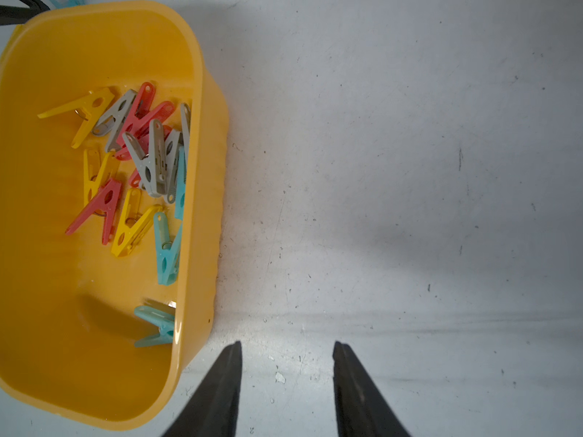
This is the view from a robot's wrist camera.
<question>i need the depth for the point at (253, 114)
1. 0.05 meters
2. 0.10 meters
3. 0.20 meters</question>
<answer>3. 0.20 meters</answer>
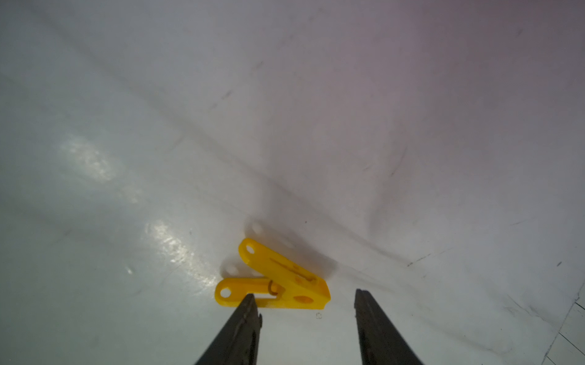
<question>i need the depth for the point at (442, 307)
1. 0.16 meters
2. 0.10 meters</question>
<answer>1. 0.16 meters</answer>
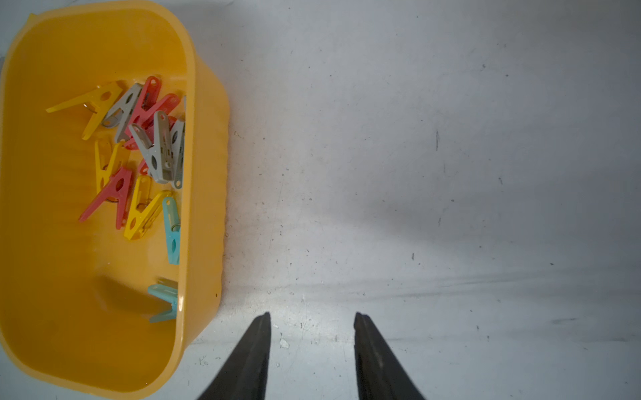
<question>i need the depth for the point at (515, 252)
1. 0.40 meters
2. 0.10 meters
3. 0.25 meters
4. 0.16 meters</question>
<answer>4. 0.16 meters</answer>
